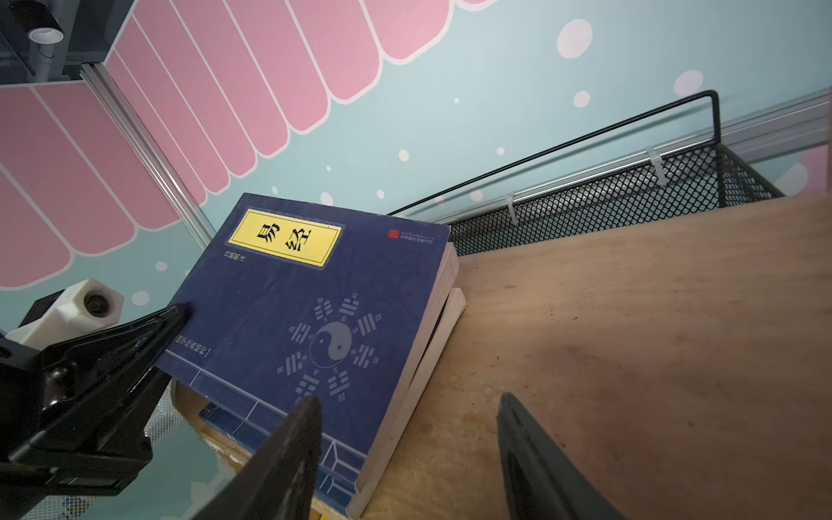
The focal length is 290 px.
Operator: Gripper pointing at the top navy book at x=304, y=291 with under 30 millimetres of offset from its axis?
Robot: no
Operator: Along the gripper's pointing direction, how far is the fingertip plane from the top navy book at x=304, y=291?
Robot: 0.091 metres
